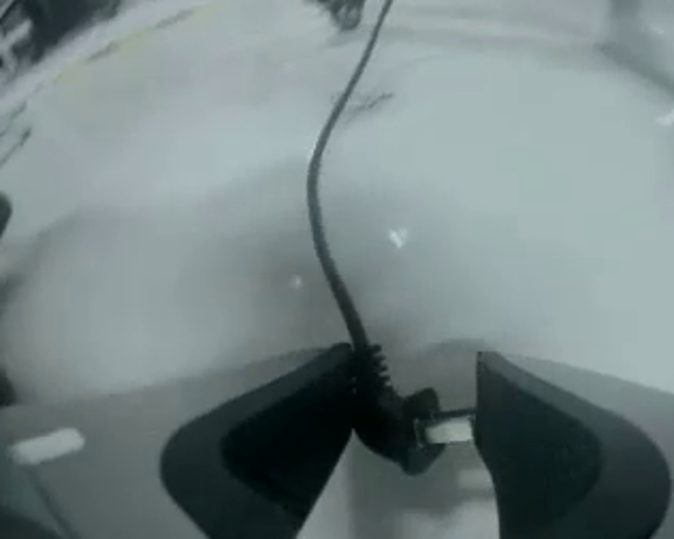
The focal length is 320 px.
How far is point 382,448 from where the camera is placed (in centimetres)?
11.0

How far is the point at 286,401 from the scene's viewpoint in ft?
0.261

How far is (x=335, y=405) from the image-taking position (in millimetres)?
100

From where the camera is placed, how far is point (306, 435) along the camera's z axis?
0.088 meters

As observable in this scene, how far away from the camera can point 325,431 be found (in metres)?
0.096

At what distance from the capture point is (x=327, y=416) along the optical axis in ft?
0.320

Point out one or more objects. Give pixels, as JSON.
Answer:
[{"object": "plug", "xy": [399, 418]}, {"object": "cable", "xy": [316, 194]}]
